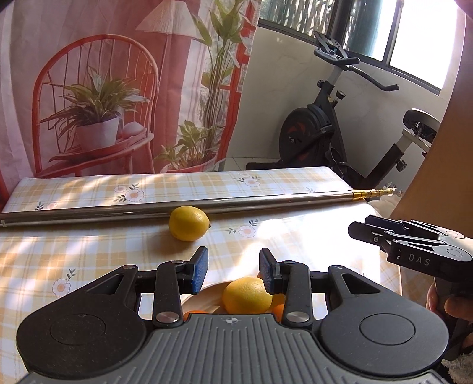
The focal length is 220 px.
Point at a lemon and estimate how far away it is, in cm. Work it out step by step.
Pixel: (189, 223)
Edges: (169, 220), (208, 227)
Span in pixels = √((208 − 169)² + (227 − 220)²) = 40 px
Real span ≈ 6.1 cm
Distance = focal length × real span ÷ span in pixels = 220 × 6.1 ÷ 40 = 33.5 cm
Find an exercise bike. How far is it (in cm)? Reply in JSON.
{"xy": [311, 140], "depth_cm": 120.6}
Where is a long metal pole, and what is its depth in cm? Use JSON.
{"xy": [161, 209], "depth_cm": 36.1}
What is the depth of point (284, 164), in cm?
147.5
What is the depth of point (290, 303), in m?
0.068
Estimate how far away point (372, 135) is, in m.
1.111
